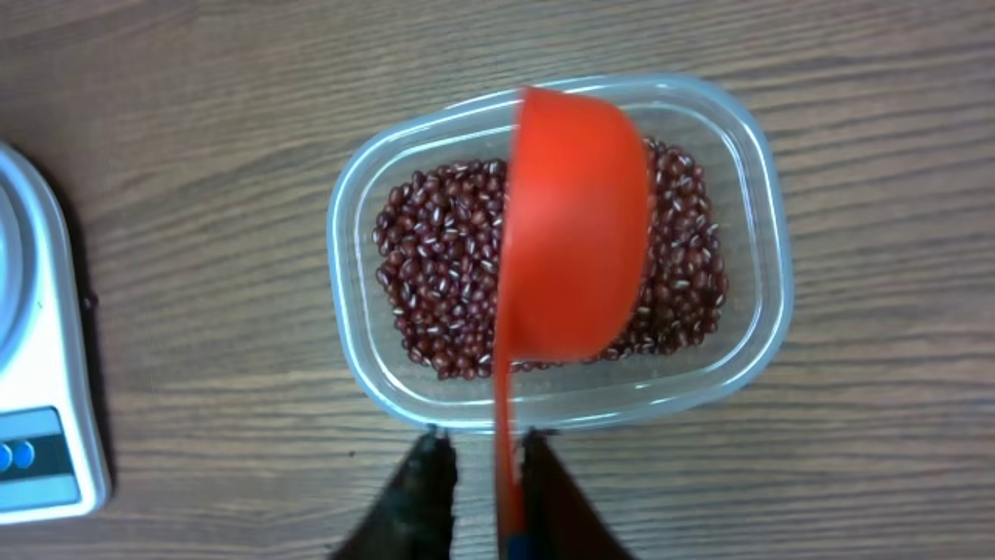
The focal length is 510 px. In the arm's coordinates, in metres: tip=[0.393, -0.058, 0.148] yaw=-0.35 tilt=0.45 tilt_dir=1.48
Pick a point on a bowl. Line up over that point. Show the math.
Bowl: at (607, 394)
Where the gripper would land: (530, 360)
Error right in the image ≈ 0.030 m
Error up in the image ≈ -0.005 m
Image right, in the arm's axes = (cos(yaw), sin(yaw)) = (cos(-0.35), sin(-0.35)) = (0.939, -0.343)
Image up, in the arm's axes = (-sin(yaw), cos(yaw)) = (0.343, 0.939)
Move = error right × image right + error up × image up = 0.030 × (0.939, -0.343) + (-0.005) × (0.343, 0.939) = (0.026, -0.015) m
Goal = tip + move = (0.393, -0.058) + (0.026, -0.015) = (0.419, -0.073) m
Length of the move = √(0.026² + (-0.015)²) = 0.030 m
Lined up already (within 0.02 m)? 0.030 ≥ 0.02, so no
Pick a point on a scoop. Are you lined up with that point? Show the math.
Scoop: at (576, 212)
Where the gripper would land: (530, 360)
Error right in the image ≈ 0.016 m
Error up in the image ≈ 0.046 m
Image right, in the arm's axes = (cos(yaw), sin(yaw)) = (cos(-0.35), sin(-0.35)) = (0.939, -0.343)
Image up, in the arm's axes = (-sin(yaw), cos(yaw)) = (0.343, 0.939)
Move = error right × image right + error up × image up = 0.016 × (0.939, -0.343) + 0.046 × (0.343, 0.939) = (0.031, 0.038) m
Goal = tip + move = (0.393, -0.058) + (0.031, 0.038) = (0.424, -0.020) m
Length of the move = √(0.031² + 0.038²) = 0.049 m
Lined up (within 0.02 m)? 0.049 ≥ 0.02, so no
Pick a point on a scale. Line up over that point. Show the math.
Scale: at (53, 467)
Where the gripper would land: (530, 360)
Error right in the image ≈ -0.255 m
Error up in the image ≈ -0.066 m
Image right, in the arm's axes = (cos(yaw), sin(yaw)) = (cos(-0.35), sin(-0.35)) = (0.939, -0.343)
Image up, in the arm's axes = (-sin(yaw), cos(yaw)) = (0.343, 0.939)
Move = error right × image right + error up × image up = -0.255 × (0.939, -0.343) + (-0.066) × (0.343, 0.939) = (-0.262, 0.025) m
Goal = tip + move = (0.393, -0.058) + (-0.262, 0.025) = (0.131, -0.033) m
Length of the move = √((-0.262)² + 0.025²) = 0.263 m
Lined up already (within 0.02 m)? 0.263 ≥ 0.02, so no
